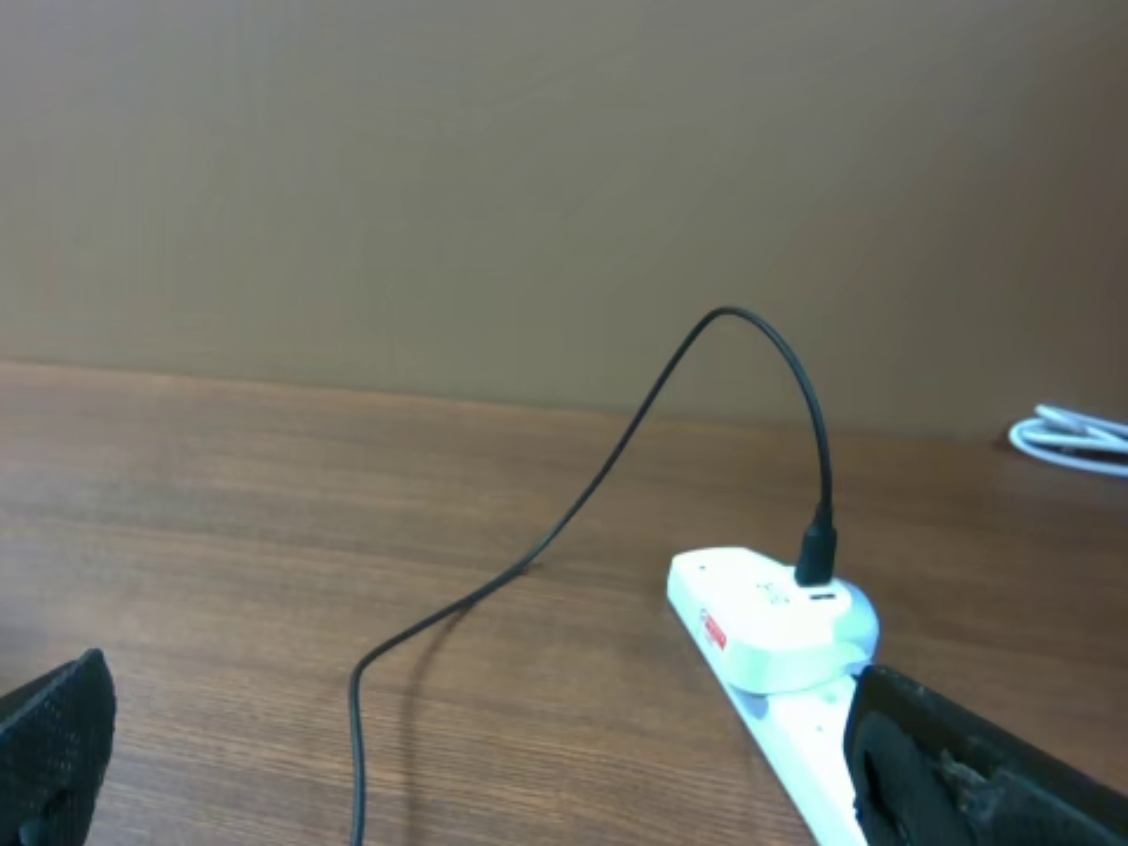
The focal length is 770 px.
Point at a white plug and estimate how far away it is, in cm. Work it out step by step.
Position in the image: (783, 635)
Opposite edges: (743, 716), (877, 633)
Apparent size = √((877 − 743)² + (716 − 633)²) = 158 px
True size ≈ 6.5 cm
Depth = focal length × true size / apparent size = 770 × 6.5 / 158 = 31.7 cm
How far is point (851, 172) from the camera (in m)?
0.520
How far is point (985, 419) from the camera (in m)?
0.580
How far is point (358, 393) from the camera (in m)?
0.647
